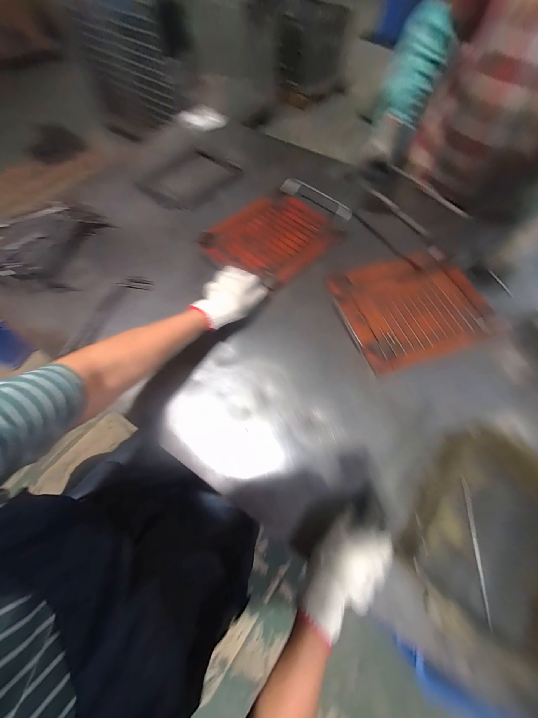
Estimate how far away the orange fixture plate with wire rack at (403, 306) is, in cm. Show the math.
Edges: (347, 330), (475, 288)
Real size ~ 28.1 cm
Apparent size = sqrt((475 - 347)**2 + (330 - 288)**2) = 135 px
Focal length ~ 250 px
Depth = focal length * real size / apparent size = 250 * 28.1 / 135 = 52.0 cm
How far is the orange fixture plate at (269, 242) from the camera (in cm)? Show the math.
Edges: (219, 264), (301, 200)
Real size ~ 25.8 cm
Apparent size = sqrt((301 - 219)**2 + (264 - 200)**2) = 104 px
Depth = focal length * real size / apparent size = 250 * 25.8 / 104 = 62.0 cm
